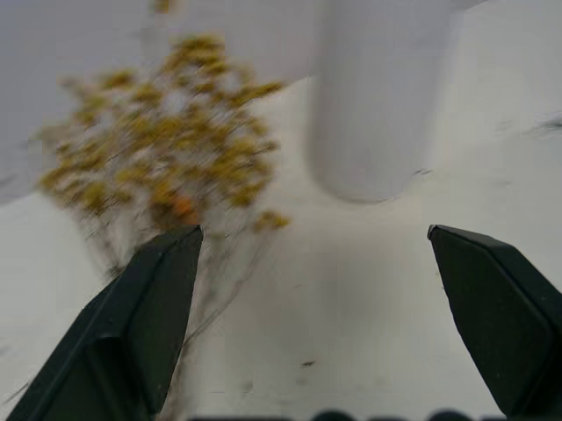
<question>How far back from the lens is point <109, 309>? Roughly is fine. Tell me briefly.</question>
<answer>From the lens, point <109, 309> is about 6 cm away.</answer>
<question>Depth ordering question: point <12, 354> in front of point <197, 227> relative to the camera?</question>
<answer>no</answer>
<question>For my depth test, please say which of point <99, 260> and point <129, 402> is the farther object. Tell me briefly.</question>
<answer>Of point <99, 260> and point <129, 402>, the more distant from the viewpoint is point <99, 260>.</answer>
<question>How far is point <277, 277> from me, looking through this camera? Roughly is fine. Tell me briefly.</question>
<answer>The camera sees point <277, 277> at a depth of 22 cm.</answer>
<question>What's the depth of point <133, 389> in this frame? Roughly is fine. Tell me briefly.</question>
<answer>Point <133, 389> is at a depth of 7 cm.</answer>
